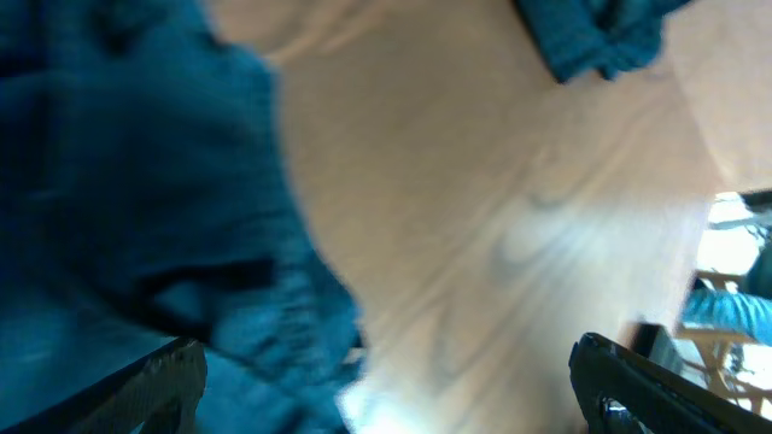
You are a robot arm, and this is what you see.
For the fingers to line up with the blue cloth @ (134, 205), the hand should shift 9.8 centimeters left.
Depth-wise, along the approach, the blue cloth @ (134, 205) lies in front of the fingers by 6.6 centimeters.
